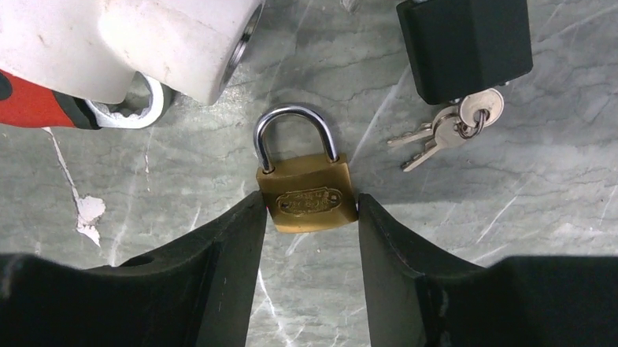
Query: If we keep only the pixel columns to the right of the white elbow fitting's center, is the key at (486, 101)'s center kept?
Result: yes
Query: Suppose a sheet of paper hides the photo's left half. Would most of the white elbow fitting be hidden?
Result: yes
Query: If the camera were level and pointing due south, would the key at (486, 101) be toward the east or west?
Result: west
